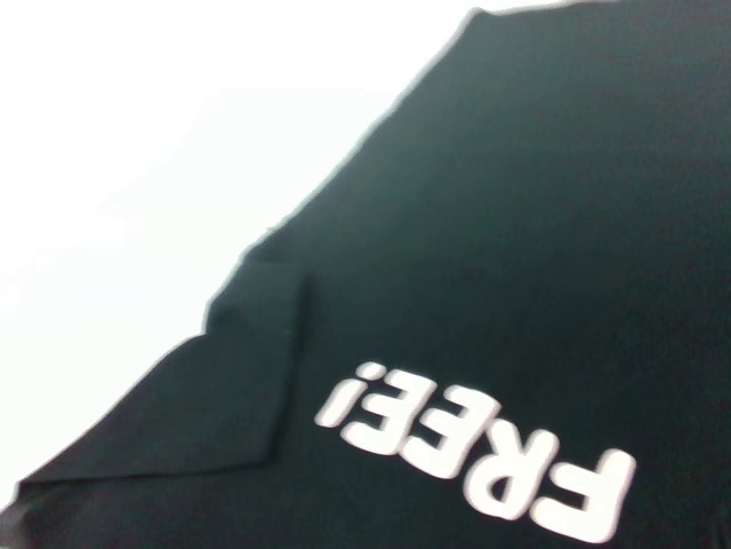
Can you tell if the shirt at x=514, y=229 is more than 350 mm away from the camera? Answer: yes
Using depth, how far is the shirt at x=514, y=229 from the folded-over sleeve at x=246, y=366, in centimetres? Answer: The Euclidean distance from the shirt at x=514, y=229 to the folded-over sleeve at x=246, y=366 measures 20.0 cm.
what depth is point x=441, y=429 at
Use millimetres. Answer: From the viewpoint of this photo, point x=441, y=429 is 361 mm away.
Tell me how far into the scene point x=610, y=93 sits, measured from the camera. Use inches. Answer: The camera is separated from point x=610, y=93 by 21.1 in.
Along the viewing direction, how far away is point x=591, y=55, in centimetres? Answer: The z-distance from the camera to point x=591, y=55 is 58.9 cm.
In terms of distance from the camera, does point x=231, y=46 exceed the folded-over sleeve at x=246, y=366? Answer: yes
